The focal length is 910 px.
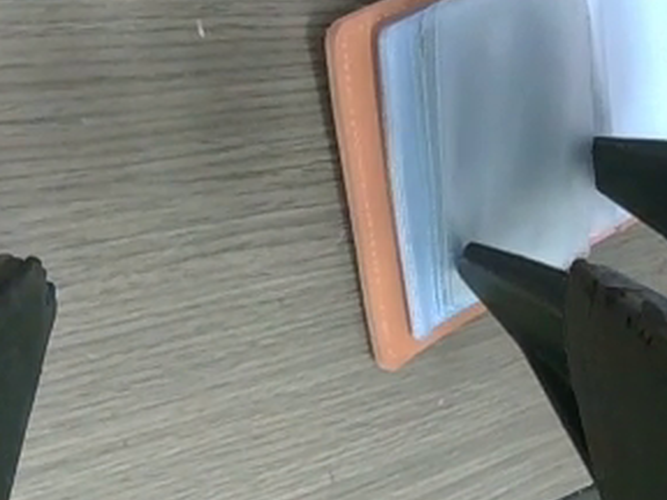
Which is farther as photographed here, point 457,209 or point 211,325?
point 457,209

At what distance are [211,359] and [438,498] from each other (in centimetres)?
10.8

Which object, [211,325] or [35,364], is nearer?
[35,364]

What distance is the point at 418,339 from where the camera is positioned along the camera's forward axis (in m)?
0.264

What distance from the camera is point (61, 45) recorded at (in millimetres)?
182

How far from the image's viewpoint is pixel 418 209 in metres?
0.245

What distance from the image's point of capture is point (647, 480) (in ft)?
0.383

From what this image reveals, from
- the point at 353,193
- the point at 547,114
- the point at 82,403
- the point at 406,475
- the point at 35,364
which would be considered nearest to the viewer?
the point at 35,364

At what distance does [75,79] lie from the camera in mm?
187

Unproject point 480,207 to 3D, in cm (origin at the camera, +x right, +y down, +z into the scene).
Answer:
(4.2, -1.2, 25.8)

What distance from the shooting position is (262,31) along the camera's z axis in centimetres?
20.8

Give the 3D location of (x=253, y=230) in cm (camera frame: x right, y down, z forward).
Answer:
(-2.0, -0.5, 22.4)

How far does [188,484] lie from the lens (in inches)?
9.42

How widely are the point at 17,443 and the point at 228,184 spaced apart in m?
0.092

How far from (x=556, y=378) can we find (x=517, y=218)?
0.161ft

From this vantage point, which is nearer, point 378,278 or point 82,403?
point 82,403

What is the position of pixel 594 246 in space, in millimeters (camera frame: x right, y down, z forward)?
(87, -2, 306)

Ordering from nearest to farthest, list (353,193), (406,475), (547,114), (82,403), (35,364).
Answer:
(35,364), (82,403), (353,193), (547,114), (406,475)

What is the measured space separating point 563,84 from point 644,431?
16.5 cm

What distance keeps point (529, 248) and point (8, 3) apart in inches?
6.51

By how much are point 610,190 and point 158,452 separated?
0.151 meters

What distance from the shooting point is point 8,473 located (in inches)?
5.25

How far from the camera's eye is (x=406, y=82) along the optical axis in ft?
0.751
